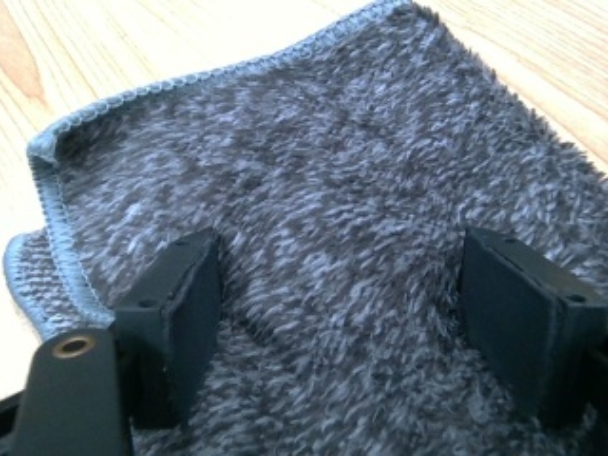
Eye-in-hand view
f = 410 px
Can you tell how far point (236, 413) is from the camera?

about 8.4 centimeters

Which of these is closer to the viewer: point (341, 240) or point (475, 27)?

point (341, 240)

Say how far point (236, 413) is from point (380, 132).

about 8.3 centimeters

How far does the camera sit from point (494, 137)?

about 11.5 centimeters

